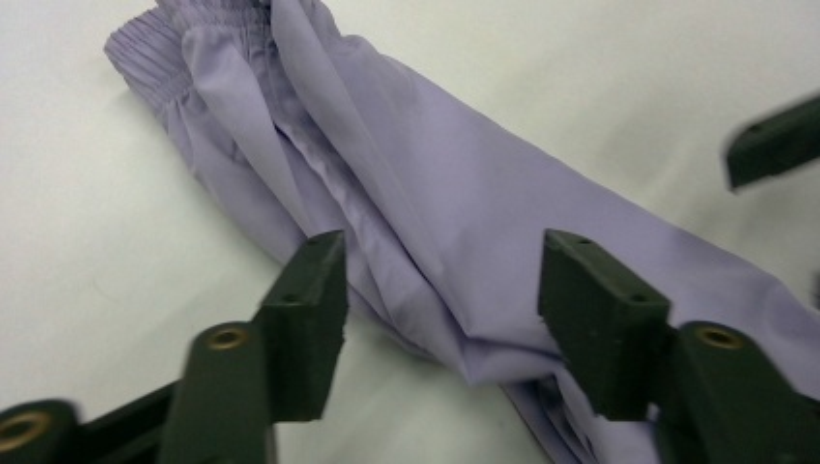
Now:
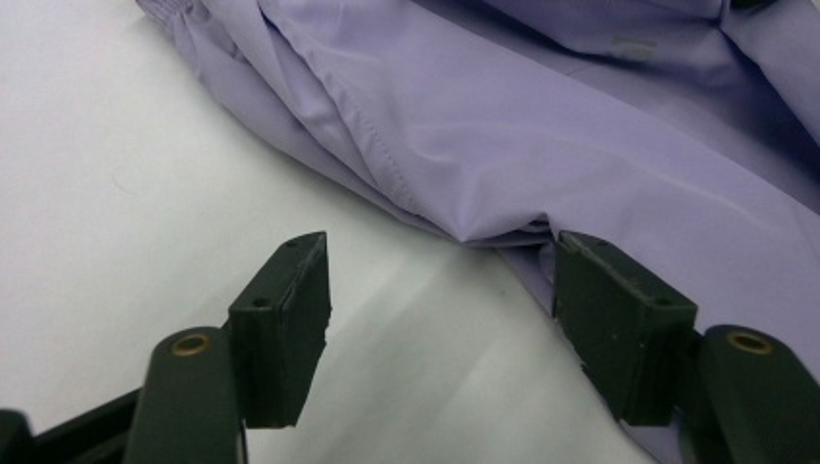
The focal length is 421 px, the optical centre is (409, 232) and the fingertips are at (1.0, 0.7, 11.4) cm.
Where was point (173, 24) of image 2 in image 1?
[166, 112]
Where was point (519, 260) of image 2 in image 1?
[521, 393]
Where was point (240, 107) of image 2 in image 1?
[242, 217]
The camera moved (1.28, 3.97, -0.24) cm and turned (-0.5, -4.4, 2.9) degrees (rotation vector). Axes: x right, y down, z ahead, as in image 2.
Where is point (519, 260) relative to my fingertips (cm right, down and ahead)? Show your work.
Match in image 1: (521, 393)
Lens distortion: small
Corrected for the turn = (521, 393) rotated by (0.5, 4.4, -2.9) degrees = (564, 386)
Shift in y = 386 - 260 = 126 px
Pixels from centre = 386 - 232 = 154 px
Depth = (focal length · move down - pixels from centre · move ahead) / shift = (421 · 3.97 - 154 · (-0.24)) / 126 = (1671.37 - (-36.96)) / 126 = 1708.33 / 126 = 13.6 cm
Right of the camera = (x - centre x) · depth / focal length = (519 - 409) · 13.6 / 421 = 3.6 cm
Down from the camera = (y - centre y) · depth / focal length = (260 - 232) · 13.6 / 421 = 0.9 cm
From the fingertips = (right, down, depth) - fingertips = (3.6, 0.9, 13.6) - (1.0, 0.7, 11.4) = (2.6, 0.2, 2.2) cm
Would the fingertips close on that exact spot? no
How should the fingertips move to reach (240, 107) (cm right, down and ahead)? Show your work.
Match in image 1: (242, 217)
Lens distortion: small
Corrected for the turn = (242, 217) rotated by (0.5, 4.4, -2.9) degrees = (278, 221)
Shift in y = 221 - 107 = 114 px
Pixels from centre = 221 - 232 = -11 px
Depth = (focal length · move down - pixels from centre · move ahead) / shift = (421 · 3.97 - (-11) · (-0.24)) / 114 = (1671.37 - 2.64) / 114 = 1668.73 / 114 = 14.6 cm
Right of the camera = (x - centre x) · depth / focal length = (240 - 409) · 14.6 / 421 = -5.9 cm
Down from the camera = (y - centre y) · depth / focal length = (107 - 232) · 14.6 / 421 = -4.3 cm
From the fingertips = (right, down, depth) - fingertips = (-5.9, -4.3, 14.6) - (1.0, 0.7, 11.4) = (-6.9, -5.0, 3.2) cm
Would the fingertips close on that exact spot? no
